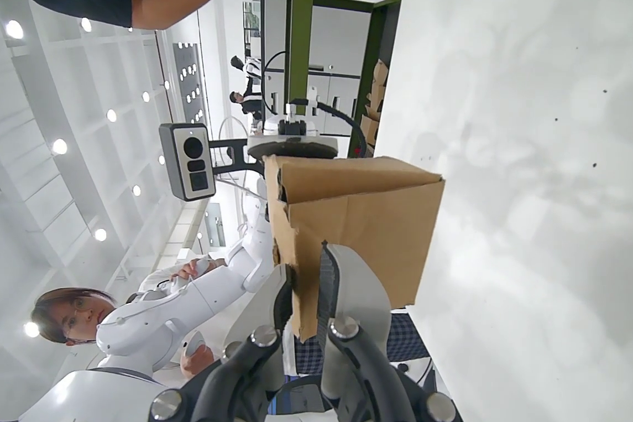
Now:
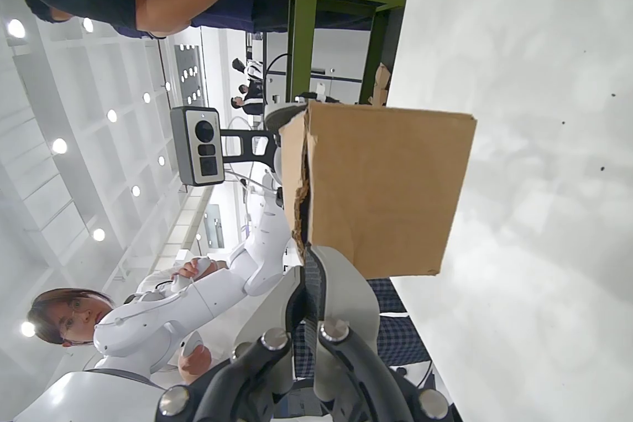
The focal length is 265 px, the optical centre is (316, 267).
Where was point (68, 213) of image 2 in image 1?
[70, 213]
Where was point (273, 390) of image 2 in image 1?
[266, 388]
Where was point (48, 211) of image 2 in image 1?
[49, 211]
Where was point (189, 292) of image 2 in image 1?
[189, 290]
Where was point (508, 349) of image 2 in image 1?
[504, 345]
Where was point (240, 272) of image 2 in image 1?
[239, 269]
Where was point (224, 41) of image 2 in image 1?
[223, 39]
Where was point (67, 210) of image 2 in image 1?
[69, 210]
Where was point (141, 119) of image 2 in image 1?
[140, 118]
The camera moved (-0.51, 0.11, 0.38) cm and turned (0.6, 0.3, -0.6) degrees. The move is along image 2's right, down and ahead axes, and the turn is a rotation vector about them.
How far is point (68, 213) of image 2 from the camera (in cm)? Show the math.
In image 1: (70, 213)
Lens distortion: too large to triangulate
Depth: about 359.4 cm
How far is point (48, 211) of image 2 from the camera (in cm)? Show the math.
In image 1: (49, 211)
Lens distortion: too large to triangulate
Depth: about 331.3 cm
